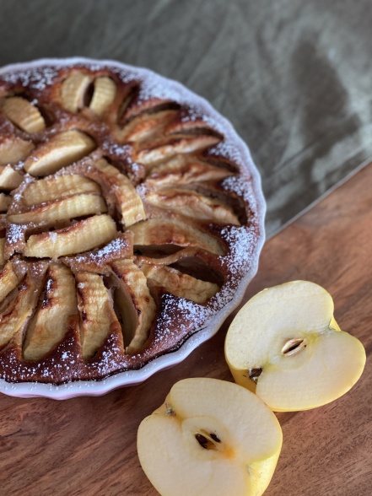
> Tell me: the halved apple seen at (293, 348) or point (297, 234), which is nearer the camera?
The halved apple seen at (293, 348) is closest.
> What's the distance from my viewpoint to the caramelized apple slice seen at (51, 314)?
Around 52.2 centimeters.
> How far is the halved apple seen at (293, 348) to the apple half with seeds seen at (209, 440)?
My estimate is 6.8 centimeters.
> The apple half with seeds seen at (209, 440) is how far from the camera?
Estimated at 50.2 centimeters.
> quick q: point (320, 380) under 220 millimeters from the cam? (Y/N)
N
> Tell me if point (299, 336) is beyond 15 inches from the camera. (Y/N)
Y
